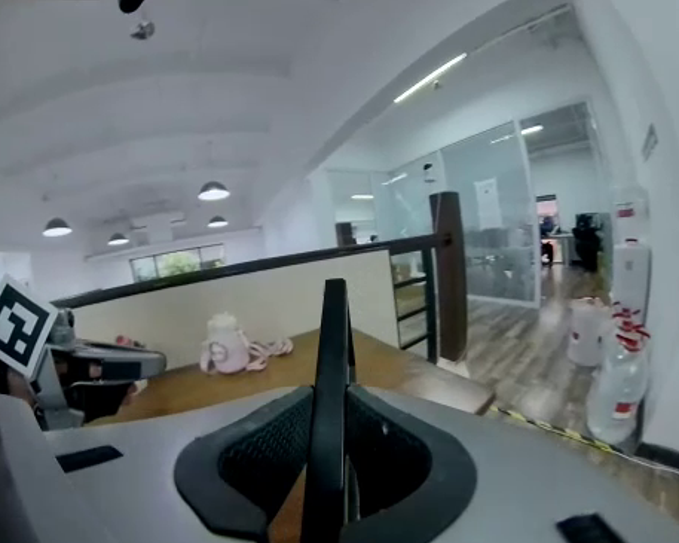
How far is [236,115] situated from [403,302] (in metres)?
3.92

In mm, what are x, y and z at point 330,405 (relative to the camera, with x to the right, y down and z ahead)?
(-4, 62, 94)

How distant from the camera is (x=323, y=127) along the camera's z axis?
2.25 m

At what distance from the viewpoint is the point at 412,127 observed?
3317mm

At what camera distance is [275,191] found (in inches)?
161.59

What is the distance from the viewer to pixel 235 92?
2.67 meters

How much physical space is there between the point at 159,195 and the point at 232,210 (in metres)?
1.75

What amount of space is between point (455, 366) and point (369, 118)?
7.180 ft

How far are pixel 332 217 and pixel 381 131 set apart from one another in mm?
2102

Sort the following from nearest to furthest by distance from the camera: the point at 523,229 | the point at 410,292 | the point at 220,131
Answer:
1. the point at 410,292
2. the point at 523,229
3. the point at 220,131

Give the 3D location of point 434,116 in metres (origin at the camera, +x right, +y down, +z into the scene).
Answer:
(1.462, -2.363, 2.912)

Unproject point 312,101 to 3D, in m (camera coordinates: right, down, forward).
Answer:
(-0.306, -2.035, 2.315)

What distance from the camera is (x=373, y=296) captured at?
951 millimetres

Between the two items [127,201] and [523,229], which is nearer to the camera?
[523,229]

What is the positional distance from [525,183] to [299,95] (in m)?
3.09

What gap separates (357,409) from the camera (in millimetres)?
87

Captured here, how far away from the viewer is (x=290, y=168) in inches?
133.65

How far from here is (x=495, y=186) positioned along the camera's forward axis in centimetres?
254.8

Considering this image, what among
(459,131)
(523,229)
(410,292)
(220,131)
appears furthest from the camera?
(220,131)

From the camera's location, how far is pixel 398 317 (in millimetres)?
1118

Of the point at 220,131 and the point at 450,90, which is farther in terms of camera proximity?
the point at 220,131

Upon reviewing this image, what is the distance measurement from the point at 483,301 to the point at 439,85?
3.02m

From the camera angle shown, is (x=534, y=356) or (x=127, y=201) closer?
(x=534, y=356)
